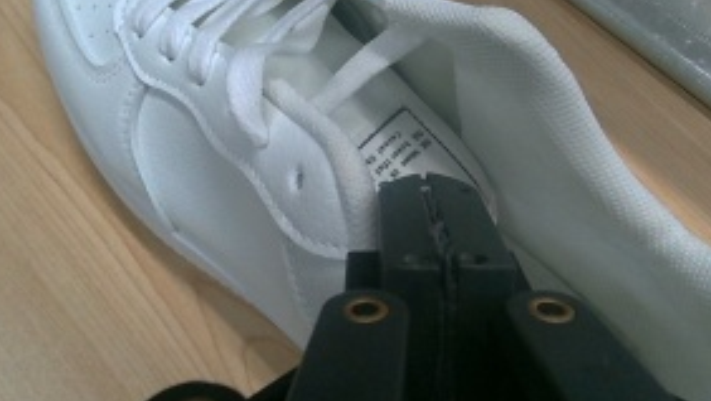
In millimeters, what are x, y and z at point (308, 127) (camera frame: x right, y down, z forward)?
(-11, -17, 130)

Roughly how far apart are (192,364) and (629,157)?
0.184 metres

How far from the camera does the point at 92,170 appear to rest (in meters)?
0.214

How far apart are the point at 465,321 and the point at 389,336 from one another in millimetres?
15

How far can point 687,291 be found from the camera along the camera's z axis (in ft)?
0.302

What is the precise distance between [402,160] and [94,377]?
127 mm

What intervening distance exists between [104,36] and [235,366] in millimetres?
115

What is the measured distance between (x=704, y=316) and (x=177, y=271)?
0.165 m

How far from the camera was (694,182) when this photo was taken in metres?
0.215

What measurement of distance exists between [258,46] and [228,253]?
0.061 metres

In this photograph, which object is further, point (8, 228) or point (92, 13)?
point (8, 228)

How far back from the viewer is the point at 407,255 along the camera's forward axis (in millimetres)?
81

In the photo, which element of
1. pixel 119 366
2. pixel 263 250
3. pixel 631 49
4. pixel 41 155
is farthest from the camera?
pixel 631 49

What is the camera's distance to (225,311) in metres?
0.195

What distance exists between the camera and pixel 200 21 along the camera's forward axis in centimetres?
16.1

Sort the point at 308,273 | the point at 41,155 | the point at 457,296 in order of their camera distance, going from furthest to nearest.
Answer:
1. the point at 41,155
2. the point at 308,273
3. the point at 457,296

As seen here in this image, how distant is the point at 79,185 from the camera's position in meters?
0.211

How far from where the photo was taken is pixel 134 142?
16.7 centimetres

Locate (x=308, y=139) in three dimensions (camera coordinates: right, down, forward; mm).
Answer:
(-11, -14, 129)

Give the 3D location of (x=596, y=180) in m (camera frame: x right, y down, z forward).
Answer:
(0.045, -0.004, 0.100)

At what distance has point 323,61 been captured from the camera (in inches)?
6.40

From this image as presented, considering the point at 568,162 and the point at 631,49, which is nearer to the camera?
the point at 568,162

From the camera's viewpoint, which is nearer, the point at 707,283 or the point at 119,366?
the point at 707,283
